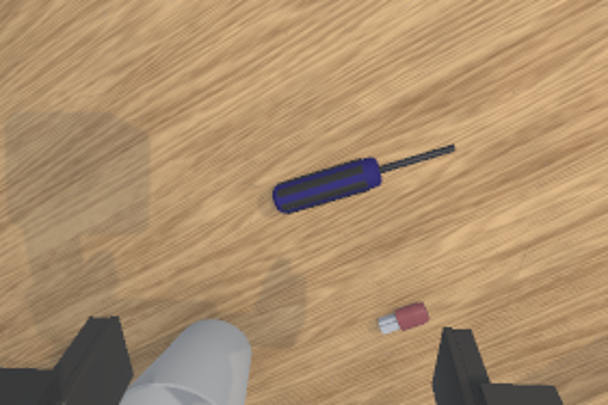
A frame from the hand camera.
1. In image space from the wrist cam, does the gripper go up or down toward pixel [174, 68]?
A: down
B: up
B
2. Should you shift left or right to be lined up with the plug?
A: left
B: right
B
3. Side of the screwdriver with respect to the end effector: left or right?
A: left
B: right
B
4. How far does the hand need to go straight ahead to be even with the plug?
A: 465 millimeters
B: 205 millimeters
C: 136 millimeters
D: 309 millimeters
B
5. Along the gripper's axis, how far is the screwdriver ahead of the jaws?
A: 977 millimeters
B: 215 millimeters
C: 101 millimeters
D: 459 millimeters
B
6. Operator question: is pixel [174, 68] to the gripper's left in this view?
A: Yes
B: No
A
